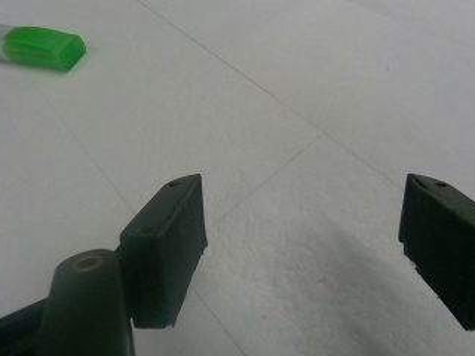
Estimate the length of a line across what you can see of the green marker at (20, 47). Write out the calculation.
Real size: about 2.2 cm
Opposite edges: (18, 63), (24, 28)
Apparent size = sqrt((24 - 18)^2 + (63 - 28)^2) = 36 px
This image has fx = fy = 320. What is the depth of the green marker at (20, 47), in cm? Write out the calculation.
Distance from the camera = focal length * real size / apparent size = 320 * 2.2 / 36 = 19.6 cm
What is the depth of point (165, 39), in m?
0.210
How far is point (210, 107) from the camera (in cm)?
17.7
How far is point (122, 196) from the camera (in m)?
0.150
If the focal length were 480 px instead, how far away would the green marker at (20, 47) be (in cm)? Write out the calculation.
Distance from the camera = focal length * real size / apparent size = 480 * 2.2 / 36 = 29.3 cm
